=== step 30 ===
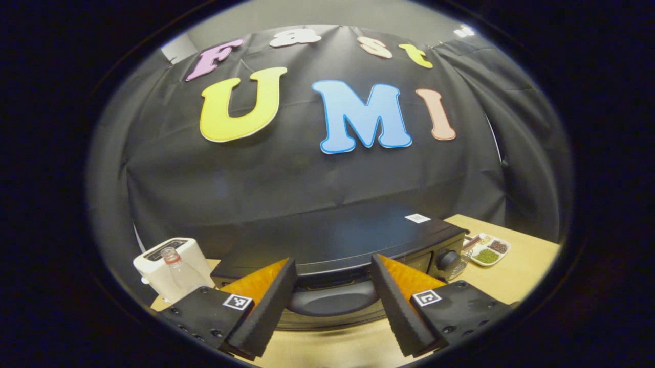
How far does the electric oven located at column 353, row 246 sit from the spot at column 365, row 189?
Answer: Around 341 millimetres
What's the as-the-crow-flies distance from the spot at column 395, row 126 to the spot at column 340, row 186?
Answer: Around 326 millimetres
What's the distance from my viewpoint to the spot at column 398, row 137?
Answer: Around 526 millimetres
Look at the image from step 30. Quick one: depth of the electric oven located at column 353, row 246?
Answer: Around 194 millimetres
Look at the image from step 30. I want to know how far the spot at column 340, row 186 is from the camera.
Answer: Around 500 millimetres
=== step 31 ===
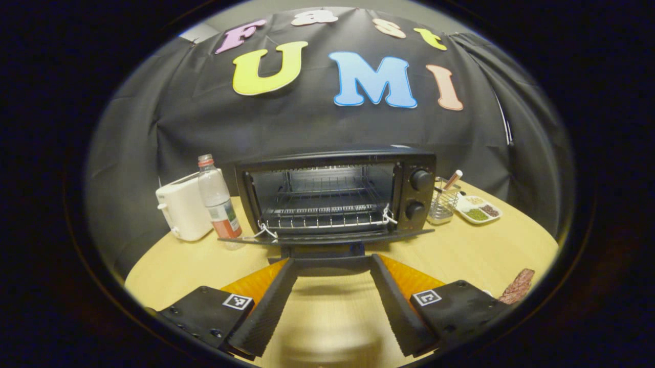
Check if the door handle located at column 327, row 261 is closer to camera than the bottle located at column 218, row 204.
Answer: Yep
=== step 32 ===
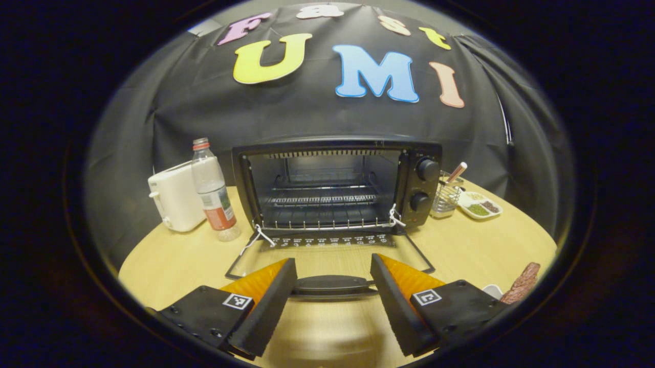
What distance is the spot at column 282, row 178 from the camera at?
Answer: Around 470 millimetres
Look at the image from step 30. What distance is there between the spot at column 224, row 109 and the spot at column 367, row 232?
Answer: Around 598 millimetres
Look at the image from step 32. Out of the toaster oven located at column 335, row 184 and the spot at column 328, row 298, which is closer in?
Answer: The spot at column 328, row 298
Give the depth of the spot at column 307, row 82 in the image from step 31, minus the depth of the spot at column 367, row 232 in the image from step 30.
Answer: 266 millimetres
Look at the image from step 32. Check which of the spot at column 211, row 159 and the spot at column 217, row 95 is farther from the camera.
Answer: The spot at column 217, row 95
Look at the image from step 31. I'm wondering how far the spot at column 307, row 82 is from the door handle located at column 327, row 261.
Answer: Around 642 millimetres
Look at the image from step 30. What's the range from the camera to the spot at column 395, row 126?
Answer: Around 523 millimetres
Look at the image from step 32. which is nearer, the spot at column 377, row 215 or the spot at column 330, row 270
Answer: The spot at column 330, row 270
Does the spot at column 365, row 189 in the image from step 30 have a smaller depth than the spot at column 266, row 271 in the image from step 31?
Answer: Nope
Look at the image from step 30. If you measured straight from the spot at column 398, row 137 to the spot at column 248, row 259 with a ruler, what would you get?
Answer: Around 589 millimetres
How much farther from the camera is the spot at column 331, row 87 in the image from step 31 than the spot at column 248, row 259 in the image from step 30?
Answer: 327 millimetres
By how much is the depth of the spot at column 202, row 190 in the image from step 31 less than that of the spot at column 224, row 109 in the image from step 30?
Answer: 175 millimetres
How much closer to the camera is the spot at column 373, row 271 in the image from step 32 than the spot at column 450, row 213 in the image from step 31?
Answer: 199 millimetres
